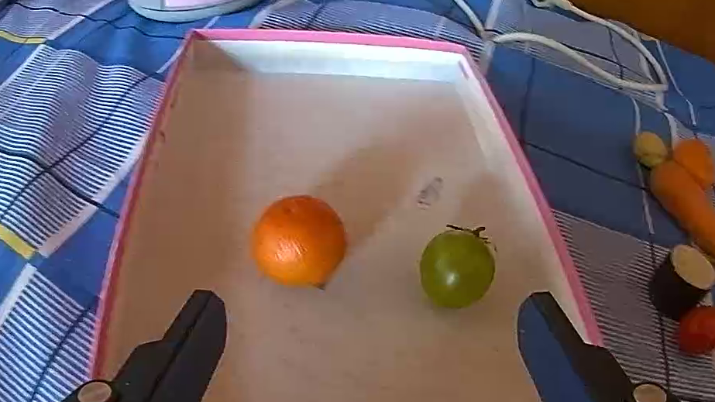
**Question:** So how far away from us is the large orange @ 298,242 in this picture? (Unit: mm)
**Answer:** Approx. 180 mm

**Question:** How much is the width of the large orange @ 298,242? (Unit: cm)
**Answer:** Approx. 3.8 cm

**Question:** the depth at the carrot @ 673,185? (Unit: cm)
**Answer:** Approx. 26.9 cm

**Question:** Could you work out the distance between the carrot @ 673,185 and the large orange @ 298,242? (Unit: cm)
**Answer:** Approx. 24.6 cm

